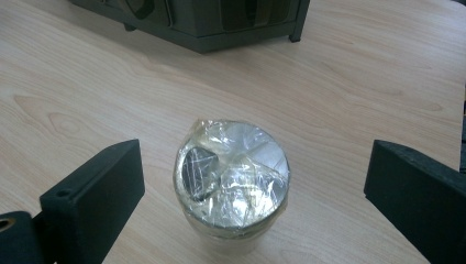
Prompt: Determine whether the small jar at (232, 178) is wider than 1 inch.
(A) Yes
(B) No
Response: (A)

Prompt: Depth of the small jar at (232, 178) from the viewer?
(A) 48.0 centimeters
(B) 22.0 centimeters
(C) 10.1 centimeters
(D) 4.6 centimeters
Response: (C)

